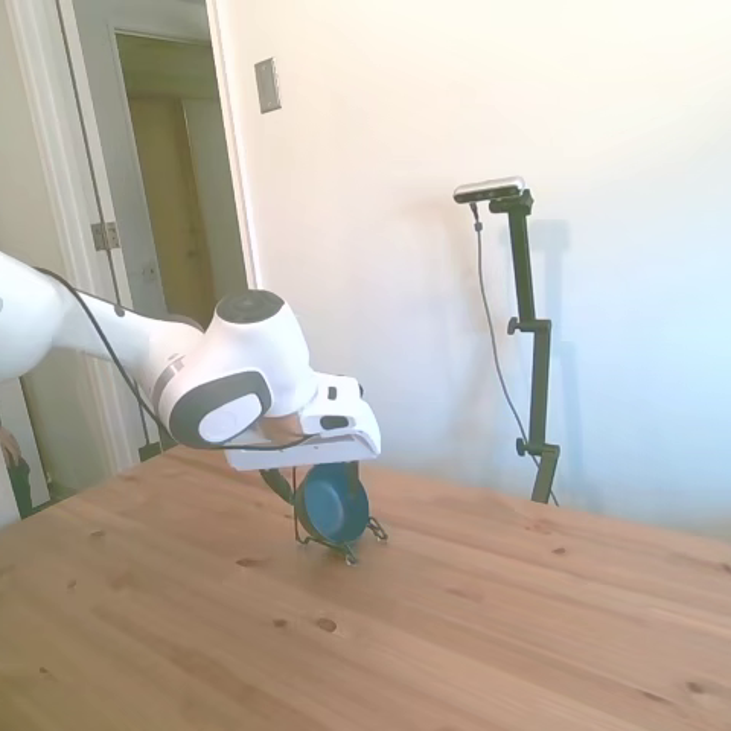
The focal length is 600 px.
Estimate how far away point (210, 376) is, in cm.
60.7
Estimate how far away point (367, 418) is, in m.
0.721
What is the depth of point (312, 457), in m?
0.759
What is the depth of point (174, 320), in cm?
70.3
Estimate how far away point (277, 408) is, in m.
0.669
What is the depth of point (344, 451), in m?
0.747
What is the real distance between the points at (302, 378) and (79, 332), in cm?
23.9
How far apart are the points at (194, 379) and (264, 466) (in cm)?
21.7
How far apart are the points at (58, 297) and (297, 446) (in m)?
0.351
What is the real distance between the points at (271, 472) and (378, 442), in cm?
15.5
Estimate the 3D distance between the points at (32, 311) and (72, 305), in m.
0.089
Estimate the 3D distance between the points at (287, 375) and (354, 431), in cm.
12.4
